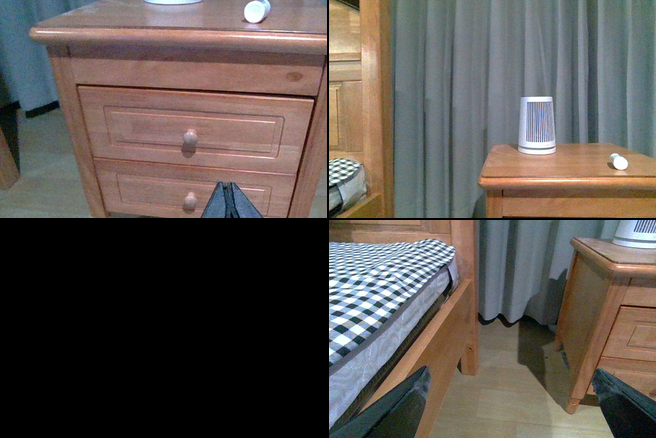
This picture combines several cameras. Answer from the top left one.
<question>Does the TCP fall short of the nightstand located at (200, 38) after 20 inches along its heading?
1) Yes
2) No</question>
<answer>2)</answer>
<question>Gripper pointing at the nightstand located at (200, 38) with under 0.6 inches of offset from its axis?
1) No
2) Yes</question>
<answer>1)</answer>
